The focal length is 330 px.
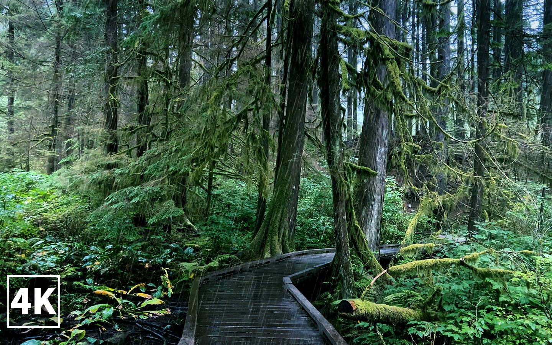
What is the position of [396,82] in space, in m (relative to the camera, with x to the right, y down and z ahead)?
(2.27, -1.68, 6.17)

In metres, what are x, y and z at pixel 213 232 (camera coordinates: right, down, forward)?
(-2.04, 1.97, 10.70)

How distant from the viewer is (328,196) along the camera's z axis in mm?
14891

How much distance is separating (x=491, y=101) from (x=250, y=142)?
780cm

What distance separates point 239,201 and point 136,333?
26.6 feet

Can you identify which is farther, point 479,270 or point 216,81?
point 216,81

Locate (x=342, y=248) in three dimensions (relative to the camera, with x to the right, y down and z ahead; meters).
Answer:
(1.40, 1.60, 6.92)

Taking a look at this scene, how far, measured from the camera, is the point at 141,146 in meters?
11.4

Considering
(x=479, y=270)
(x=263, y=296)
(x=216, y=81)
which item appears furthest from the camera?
(x=216, y=81)

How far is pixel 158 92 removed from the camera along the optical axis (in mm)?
12016

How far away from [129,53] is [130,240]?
622cm

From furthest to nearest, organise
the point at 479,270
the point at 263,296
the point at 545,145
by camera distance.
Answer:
the point at 545,145
the point at 263,296
the point at 479,270

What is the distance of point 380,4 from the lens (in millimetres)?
9148

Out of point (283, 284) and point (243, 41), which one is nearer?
point (283, 284)

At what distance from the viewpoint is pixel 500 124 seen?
7012mm

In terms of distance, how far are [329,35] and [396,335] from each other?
6045 millimetres

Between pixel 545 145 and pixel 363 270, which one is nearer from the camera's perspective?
pixel 363 270

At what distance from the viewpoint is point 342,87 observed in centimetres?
698

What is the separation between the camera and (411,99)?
8070 millimetres

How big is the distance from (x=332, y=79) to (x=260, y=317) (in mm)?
4925

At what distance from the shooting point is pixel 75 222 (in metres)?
10.7

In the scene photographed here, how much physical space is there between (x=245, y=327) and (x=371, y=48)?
5825 mm

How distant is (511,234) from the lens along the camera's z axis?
687cm
